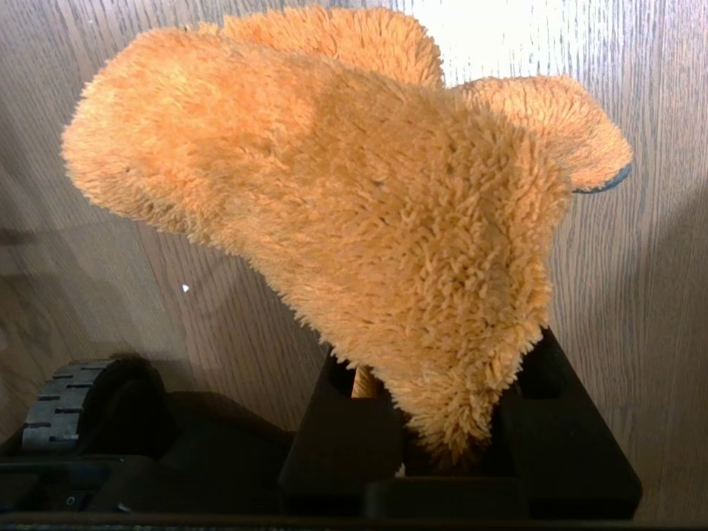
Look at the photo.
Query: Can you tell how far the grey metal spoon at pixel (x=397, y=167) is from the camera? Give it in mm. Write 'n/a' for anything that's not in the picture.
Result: n/a
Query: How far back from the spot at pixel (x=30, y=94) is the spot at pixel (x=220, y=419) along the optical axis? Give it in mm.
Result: 133mm behind.
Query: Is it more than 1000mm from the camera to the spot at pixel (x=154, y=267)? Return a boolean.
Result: false
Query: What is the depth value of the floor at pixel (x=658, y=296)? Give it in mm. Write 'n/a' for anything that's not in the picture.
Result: Around 452mm.
